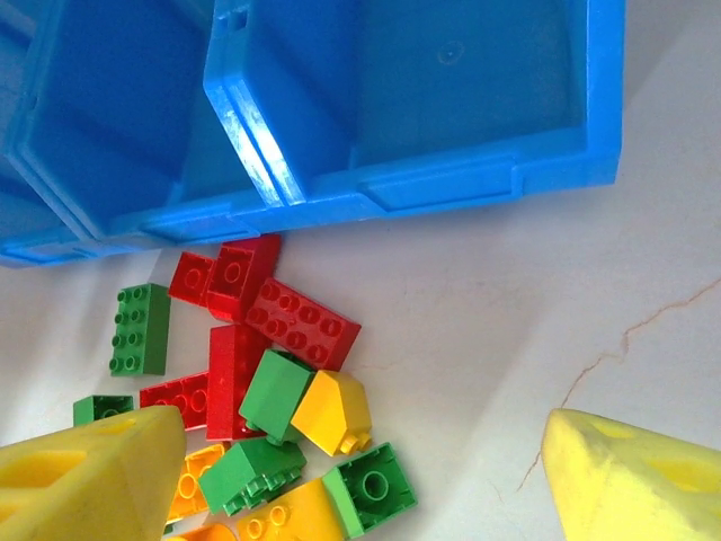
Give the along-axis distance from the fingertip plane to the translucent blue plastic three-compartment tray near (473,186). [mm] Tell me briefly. 135 millimetres ahead.
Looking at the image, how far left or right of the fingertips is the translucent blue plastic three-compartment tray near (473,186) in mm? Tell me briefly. From here, 51 millimetres right.
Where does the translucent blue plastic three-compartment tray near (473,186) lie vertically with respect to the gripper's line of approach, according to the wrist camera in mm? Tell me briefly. About 14 millimetres up.
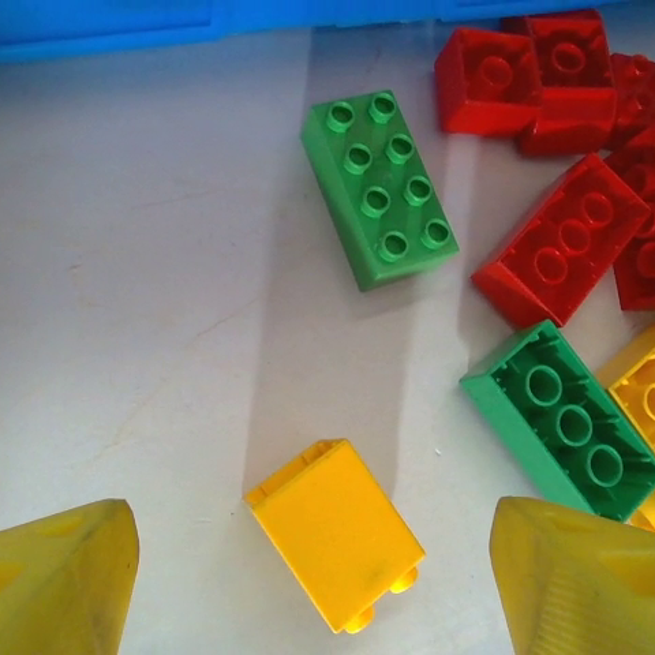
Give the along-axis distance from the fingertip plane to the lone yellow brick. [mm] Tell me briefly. 33 millimetres ahead.
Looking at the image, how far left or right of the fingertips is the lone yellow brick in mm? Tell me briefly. From here, 6 millimetres right.
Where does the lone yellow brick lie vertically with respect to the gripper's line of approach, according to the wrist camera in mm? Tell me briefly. About 36 millimetres down.
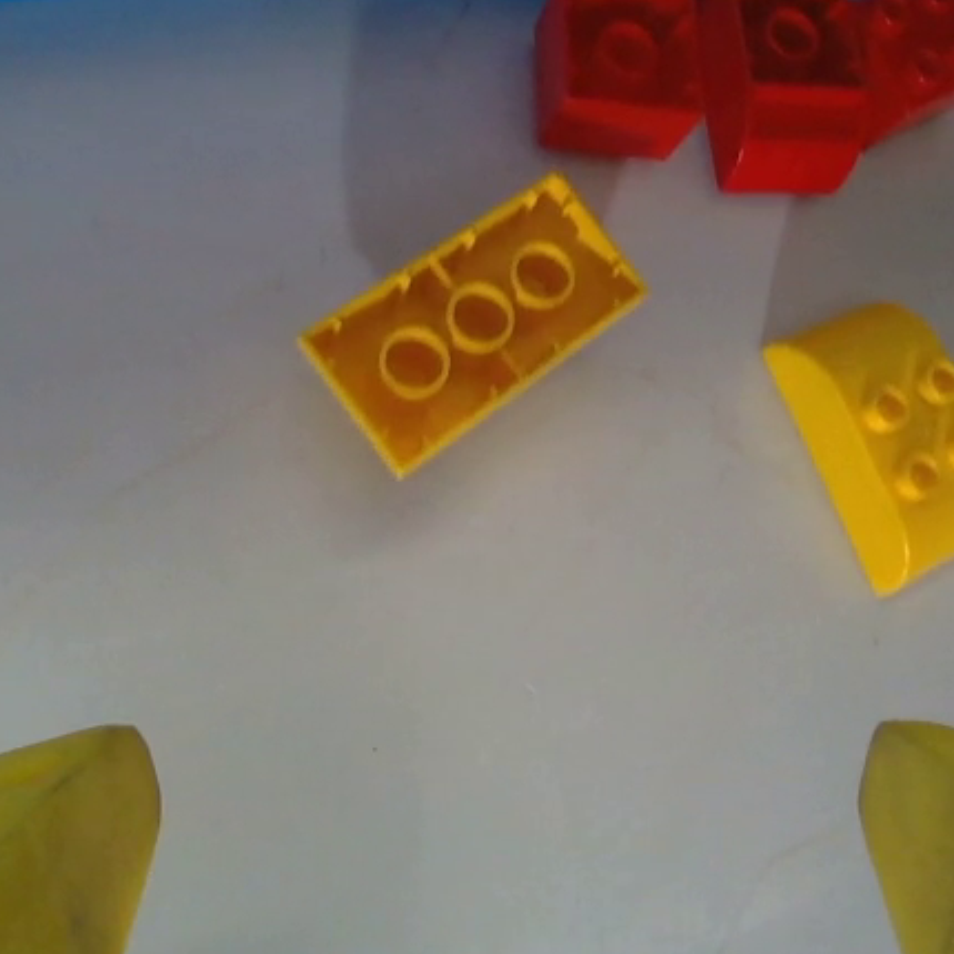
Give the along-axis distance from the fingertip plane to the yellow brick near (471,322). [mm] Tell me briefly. 93 millimetres ahead.
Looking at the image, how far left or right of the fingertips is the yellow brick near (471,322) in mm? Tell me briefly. From here, 7 millimetres left.
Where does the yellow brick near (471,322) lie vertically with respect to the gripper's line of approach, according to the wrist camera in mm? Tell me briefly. About 20 millimetres up.
